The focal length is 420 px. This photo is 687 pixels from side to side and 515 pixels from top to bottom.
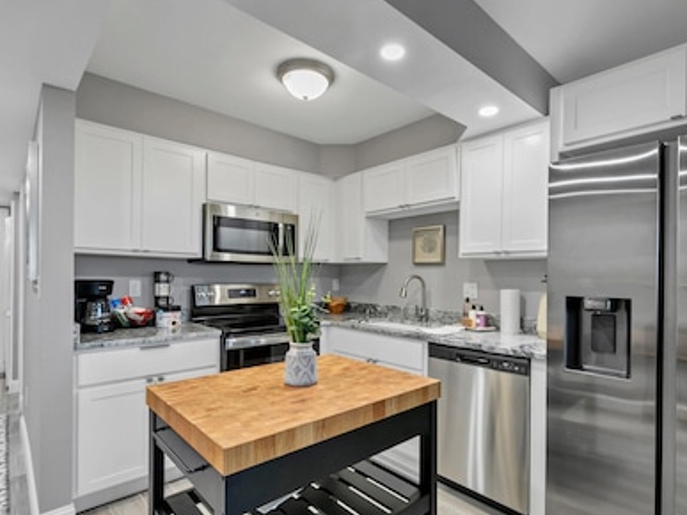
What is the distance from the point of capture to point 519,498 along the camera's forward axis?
2.18 meters

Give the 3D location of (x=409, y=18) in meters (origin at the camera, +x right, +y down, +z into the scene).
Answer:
(0.25, -0.89, 1.69)

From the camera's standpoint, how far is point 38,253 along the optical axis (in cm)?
221

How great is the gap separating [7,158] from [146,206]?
1542 millimetres

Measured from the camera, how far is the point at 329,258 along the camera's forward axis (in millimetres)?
4050

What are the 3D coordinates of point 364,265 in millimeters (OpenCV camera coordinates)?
(220, 101, 4235)

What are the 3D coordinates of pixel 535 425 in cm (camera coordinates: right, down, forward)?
(101, 89, 212)

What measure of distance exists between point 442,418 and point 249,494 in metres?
1.86

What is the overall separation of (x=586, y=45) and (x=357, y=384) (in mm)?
2145

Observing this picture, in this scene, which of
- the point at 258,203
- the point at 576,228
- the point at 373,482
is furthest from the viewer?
the point at 258,203

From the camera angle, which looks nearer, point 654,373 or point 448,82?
point 654,373

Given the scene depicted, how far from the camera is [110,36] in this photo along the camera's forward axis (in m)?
2.52

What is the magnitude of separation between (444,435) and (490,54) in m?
2.15

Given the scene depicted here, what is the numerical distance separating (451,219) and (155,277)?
7.86ft

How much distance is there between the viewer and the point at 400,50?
1936 millimetres

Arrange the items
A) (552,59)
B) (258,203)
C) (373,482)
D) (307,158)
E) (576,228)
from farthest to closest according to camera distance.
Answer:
(307,158) > (258,203) > (552,59) > (576,228) > (373,482)

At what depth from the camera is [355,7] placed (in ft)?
5.40

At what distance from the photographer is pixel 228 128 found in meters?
3.71

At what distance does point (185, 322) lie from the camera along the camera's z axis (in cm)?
337

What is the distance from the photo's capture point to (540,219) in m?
2.57

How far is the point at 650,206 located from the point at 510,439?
135 cm

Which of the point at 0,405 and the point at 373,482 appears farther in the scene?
the point at 0,405
